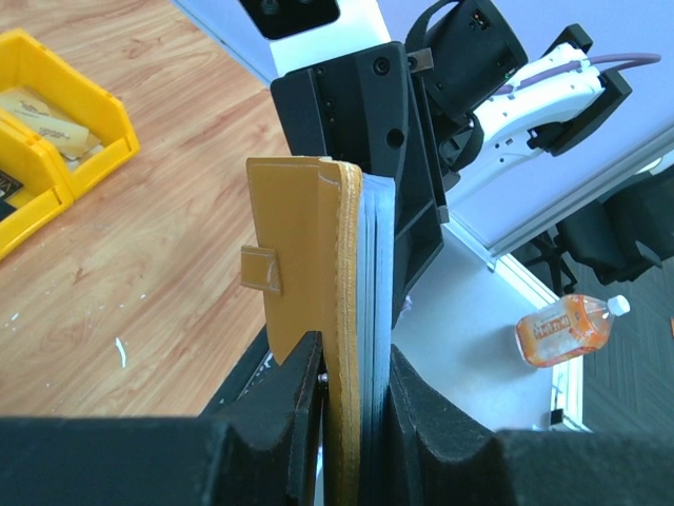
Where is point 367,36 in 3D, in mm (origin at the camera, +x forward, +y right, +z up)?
(198, 13, 94)

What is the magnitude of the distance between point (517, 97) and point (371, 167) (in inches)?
12.07

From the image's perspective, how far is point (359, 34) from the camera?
7.79 inches

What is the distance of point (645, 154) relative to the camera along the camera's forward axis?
0.708 meters

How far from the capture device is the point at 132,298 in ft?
1.708

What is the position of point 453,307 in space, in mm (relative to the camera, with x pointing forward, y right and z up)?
(805, 208, -97)

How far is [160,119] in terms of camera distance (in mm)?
655

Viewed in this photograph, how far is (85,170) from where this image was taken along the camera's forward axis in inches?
20.44

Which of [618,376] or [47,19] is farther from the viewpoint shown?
[618,376]

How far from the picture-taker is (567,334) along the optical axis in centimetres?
77.8

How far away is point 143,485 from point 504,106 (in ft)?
1.511

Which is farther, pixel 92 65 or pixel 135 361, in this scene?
pixel 92 65

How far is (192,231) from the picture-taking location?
0.601 metres

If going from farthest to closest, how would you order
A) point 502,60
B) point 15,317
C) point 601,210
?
1. point 601,210
2. point 15,317
3. point 502,60

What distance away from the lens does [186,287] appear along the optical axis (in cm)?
56.3

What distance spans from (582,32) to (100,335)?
585 mm

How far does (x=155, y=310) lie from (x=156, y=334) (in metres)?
0.029

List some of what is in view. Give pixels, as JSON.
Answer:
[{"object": "card holder", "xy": [303, 253]}]
